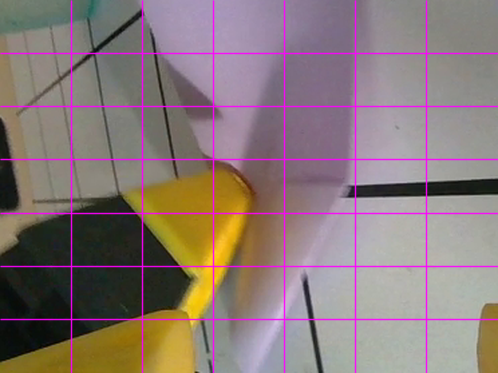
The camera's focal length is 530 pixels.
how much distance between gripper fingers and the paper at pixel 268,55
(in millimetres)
124 millimeters

